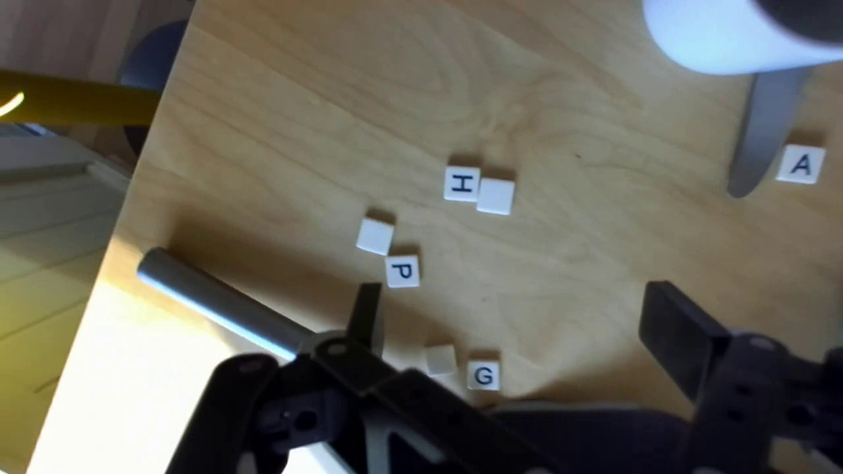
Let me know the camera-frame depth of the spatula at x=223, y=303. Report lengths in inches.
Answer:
About 11in
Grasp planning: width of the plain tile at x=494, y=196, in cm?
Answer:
About 2cm
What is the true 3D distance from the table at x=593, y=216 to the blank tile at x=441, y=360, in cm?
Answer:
About 12cm
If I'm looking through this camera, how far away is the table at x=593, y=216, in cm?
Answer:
About 27cm
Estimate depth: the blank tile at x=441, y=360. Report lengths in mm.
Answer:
About 293mm
